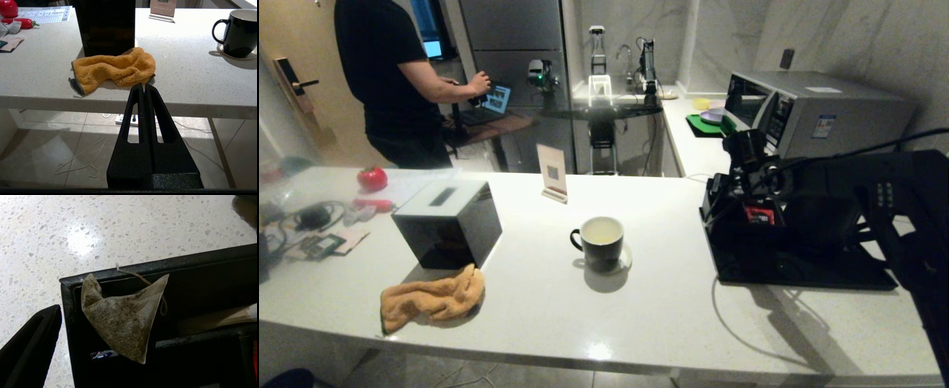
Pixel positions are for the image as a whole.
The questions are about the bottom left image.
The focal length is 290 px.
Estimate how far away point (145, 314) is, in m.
0.124
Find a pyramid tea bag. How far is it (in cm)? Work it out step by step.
Location: (122, 317)
Opposite edges: (82, 310), (157, 319)
Apparent size = √((157 − 82)² + (319 − 310)²) = 76 px
Real size ≈ 3.3 cm
Distance from the camera = focal length × real size ÷ apparent size = 290 × 3.3 ÷ 76 = 12.6 cm
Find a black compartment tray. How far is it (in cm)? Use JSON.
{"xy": [216, 265], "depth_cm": 13.4}
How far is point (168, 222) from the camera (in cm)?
24.1
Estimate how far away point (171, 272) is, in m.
0.134
